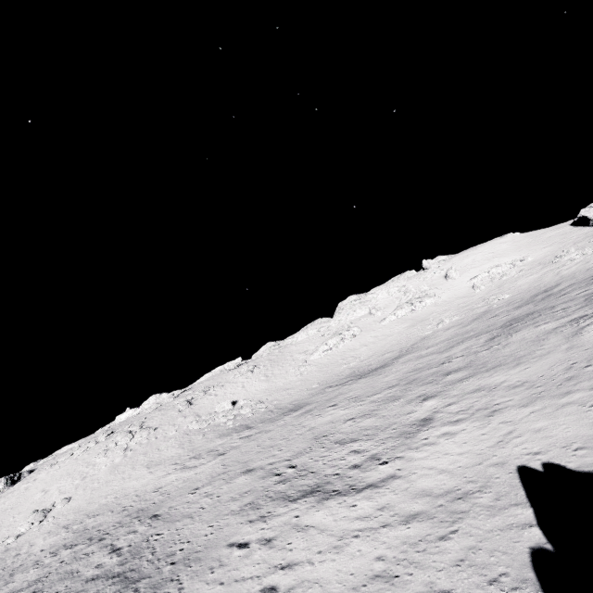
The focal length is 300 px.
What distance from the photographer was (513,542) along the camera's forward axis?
8680 millimetres

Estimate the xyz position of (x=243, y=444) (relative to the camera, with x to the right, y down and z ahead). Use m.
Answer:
(-5.14, 14.26, 28.61)

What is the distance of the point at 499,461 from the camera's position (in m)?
12.0

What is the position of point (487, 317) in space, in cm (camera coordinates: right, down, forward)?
(2452, 267, 3800)

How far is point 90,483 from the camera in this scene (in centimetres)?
3375

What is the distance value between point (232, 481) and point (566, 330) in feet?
82.1

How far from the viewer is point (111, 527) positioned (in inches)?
838

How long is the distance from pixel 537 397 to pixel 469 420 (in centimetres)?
336

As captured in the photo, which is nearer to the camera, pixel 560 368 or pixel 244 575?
pixel 244 575

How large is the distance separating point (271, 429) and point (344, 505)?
56.9 ft

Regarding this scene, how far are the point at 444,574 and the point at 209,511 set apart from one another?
45.0 ft

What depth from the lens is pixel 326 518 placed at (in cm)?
1313

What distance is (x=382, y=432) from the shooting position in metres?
18.9

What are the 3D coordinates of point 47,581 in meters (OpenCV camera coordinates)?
(-14.21, 16.28, 16.94)

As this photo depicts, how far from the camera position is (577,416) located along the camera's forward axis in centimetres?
1222

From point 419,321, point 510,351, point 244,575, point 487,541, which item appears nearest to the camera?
point 487,541

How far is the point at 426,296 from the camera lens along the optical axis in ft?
196

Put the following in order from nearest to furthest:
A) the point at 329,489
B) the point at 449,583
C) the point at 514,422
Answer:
the point at 449,583 < the point at 514,422 < the point at 329,489

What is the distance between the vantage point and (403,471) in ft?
46.8

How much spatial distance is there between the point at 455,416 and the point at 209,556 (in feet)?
46.8

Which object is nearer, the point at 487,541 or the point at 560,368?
the point at 487,541

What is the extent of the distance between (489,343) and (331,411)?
14.9m

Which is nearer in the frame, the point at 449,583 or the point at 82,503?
the point at 449,583
